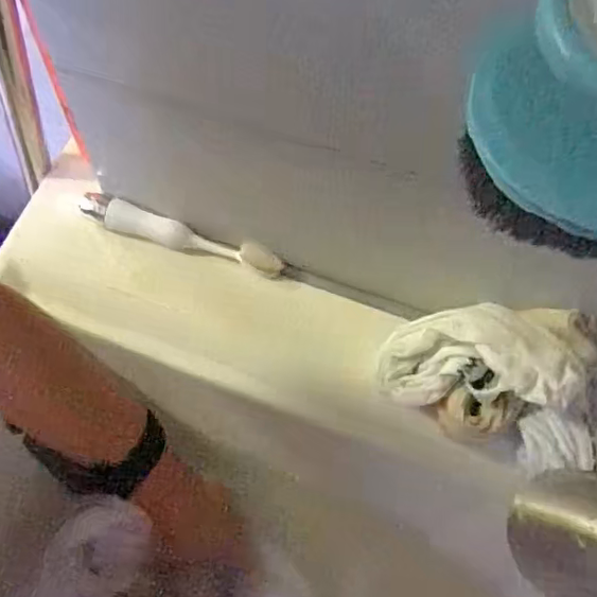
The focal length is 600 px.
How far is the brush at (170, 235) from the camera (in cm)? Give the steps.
Edges: (78, 203), (285, 271)
Actual size parallel to the image plane ≈ 18.1 cm
Apparent size = sqrt((285 - 78)^2 + (271 - 203)^2) = 218 px
Distance from the camera = focal length * actual size / apparent size = 600 * 18.1 / 218 = 49.8 cm
